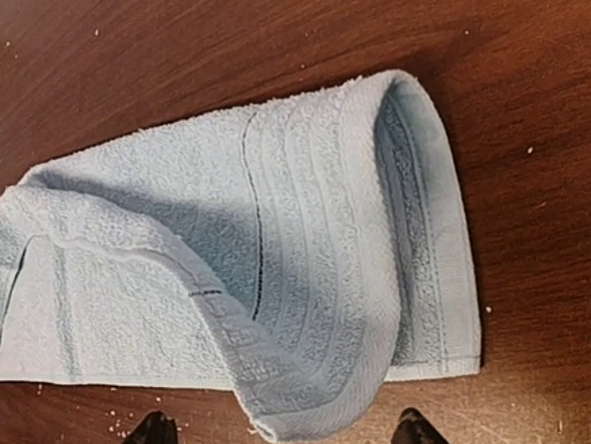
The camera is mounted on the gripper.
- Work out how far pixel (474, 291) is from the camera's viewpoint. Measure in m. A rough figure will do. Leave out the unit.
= 0.16
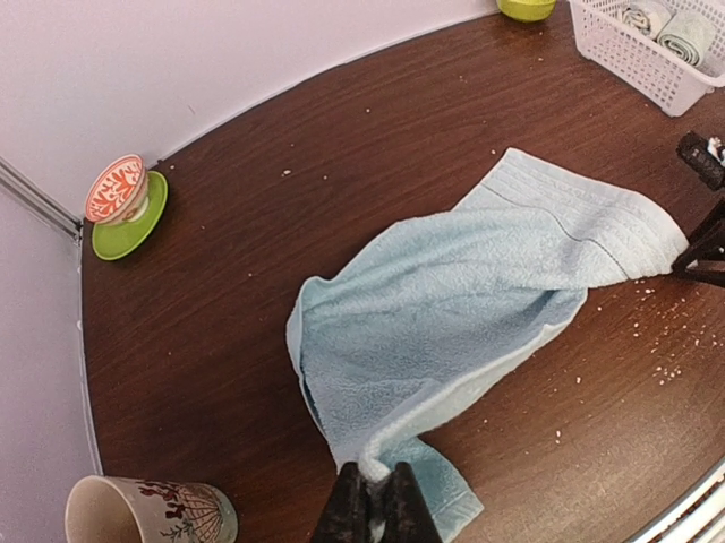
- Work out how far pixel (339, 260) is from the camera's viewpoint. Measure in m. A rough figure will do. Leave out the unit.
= 0.39
